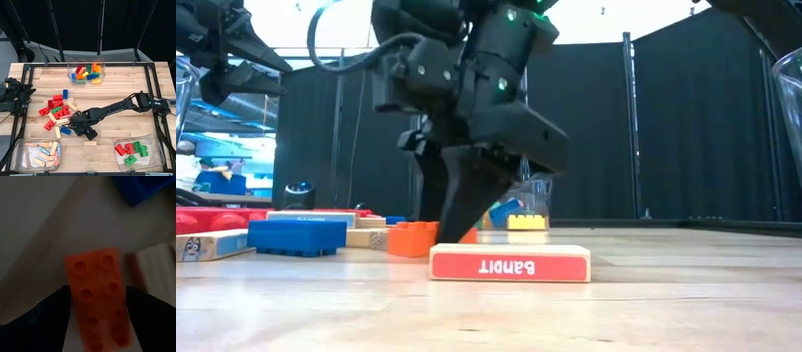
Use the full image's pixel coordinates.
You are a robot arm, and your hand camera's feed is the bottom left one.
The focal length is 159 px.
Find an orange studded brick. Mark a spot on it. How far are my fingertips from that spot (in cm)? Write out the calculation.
Where the fingertips would meet: pixel (99, 291), depth ≈ 10.9 cm
Orange studded brick: pixel (98, 281), depth ≈ 9.2 cm
Forward = object depth - fingertip depth = 9.2 - 10.9 = -1.7 cm
Right of the fingertips ≈ -0.3 cm
Down from the fingertips ≈ -0.9 cm
Total distance = sqrt(forward^2 + right^2 + down^2) = sqrt((-1.7)^2 + (-0.3)^2 + (-0.9)^2) = 1.9 cm
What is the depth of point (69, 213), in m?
0.111
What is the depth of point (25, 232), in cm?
10.8
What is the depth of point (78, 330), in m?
0.117
